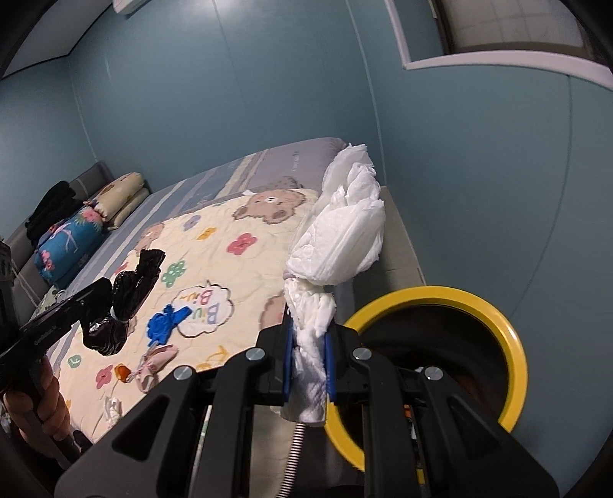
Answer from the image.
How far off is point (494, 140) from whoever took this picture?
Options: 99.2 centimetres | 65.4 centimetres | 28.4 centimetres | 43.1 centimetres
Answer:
28.4 centimetres
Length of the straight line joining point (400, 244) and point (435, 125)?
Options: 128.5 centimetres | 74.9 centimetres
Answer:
74.9 centimetres
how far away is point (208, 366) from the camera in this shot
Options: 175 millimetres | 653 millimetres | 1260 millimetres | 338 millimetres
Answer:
338 millimetres
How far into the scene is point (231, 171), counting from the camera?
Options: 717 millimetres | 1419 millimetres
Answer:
1419 millimetres
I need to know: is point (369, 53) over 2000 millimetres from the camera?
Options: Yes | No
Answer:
No
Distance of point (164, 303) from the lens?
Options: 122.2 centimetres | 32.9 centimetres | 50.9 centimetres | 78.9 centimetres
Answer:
50.9 centimetres
